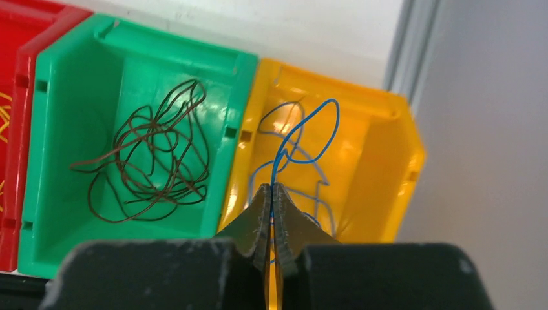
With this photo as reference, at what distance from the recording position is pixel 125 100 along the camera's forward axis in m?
0.235

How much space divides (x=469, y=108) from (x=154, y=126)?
0.267m

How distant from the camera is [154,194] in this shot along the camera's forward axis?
247 millimetres

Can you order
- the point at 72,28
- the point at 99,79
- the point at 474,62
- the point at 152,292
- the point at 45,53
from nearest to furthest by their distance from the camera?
the point at 152,292
the point at 45,53
the point at 72,28
the point at 99,79
the point at 474,62

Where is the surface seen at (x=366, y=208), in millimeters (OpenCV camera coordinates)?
(73, 40, 221)

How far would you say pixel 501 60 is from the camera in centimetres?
21.4

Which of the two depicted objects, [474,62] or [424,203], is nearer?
[474,62]

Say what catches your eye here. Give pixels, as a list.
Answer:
- thin blue wire [333,104]
- thin dark curly wire [152,162]

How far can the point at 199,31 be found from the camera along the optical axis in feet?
0.761

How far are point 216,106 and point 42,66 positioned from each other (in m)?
0.116

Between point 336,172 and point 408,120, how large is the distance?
79 millimetres

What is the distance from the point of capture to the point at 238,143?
0.172 meters

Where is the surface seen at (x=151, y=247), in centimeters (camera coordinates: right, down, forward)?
(-1.5, 1.1, 3.3)

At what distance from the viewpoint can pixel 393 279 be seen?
0.030 metres

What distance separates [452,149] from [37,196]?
0.316 m

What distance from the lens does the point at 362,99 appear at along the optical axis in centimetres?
20.8

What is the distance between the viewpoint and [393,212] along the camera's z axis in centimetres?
18.7

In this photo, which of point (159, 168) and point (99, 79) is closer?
point (99, 79)
